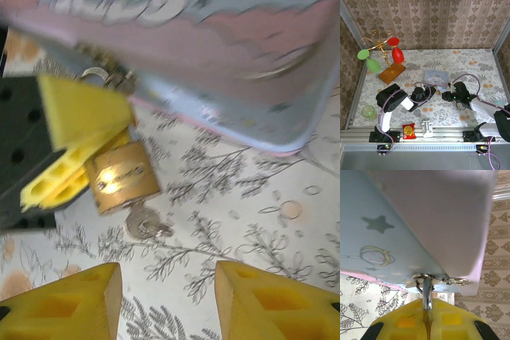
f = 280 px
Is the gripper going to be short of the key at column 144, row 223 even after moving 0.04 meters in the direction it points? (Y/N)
Y
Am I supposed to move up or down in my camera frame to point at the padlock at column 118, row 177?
Up
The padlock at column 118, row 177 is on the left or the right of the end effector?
Left
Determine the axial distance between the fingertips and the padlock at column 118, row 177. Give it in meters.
Around 0.037 meters
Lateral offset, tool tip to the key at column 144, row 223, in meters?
Left by 0.013 meters
